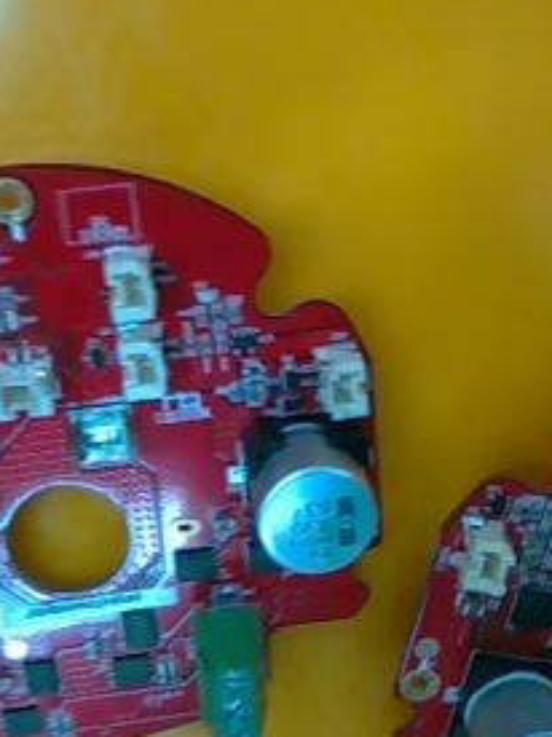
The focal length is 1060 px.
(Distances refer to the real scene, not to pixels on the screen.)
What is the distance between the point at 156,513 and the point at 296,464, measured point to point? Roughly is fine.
3 cm

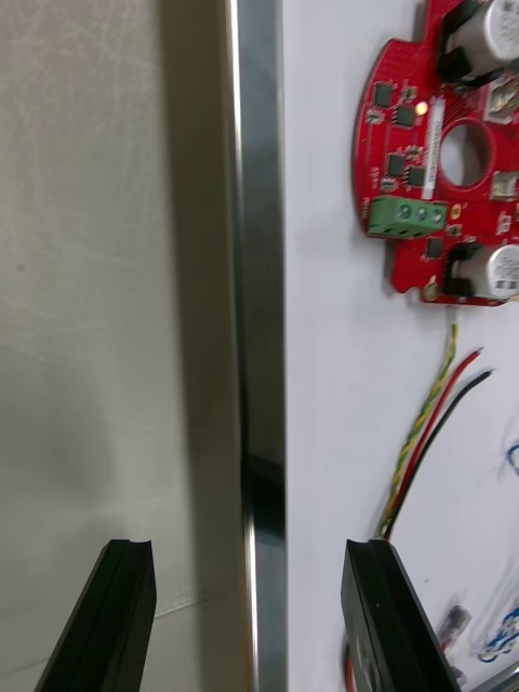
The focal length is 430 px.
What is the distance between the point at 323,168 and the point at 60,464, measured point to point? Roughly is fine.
11 cm

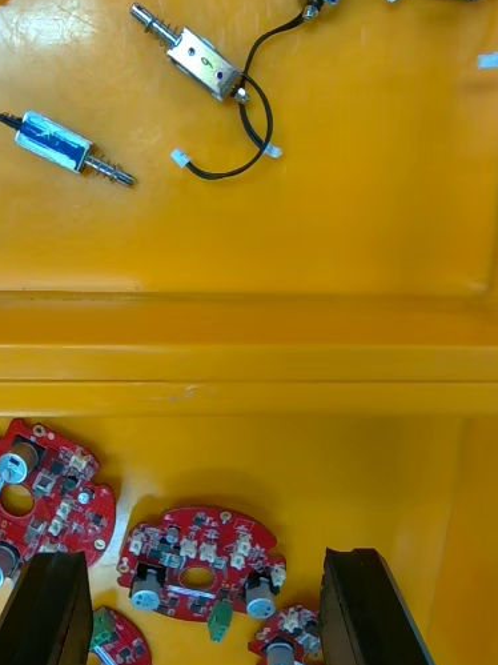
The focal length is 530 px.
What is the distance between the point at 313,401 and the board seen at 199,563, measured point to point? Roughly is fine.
14 cm

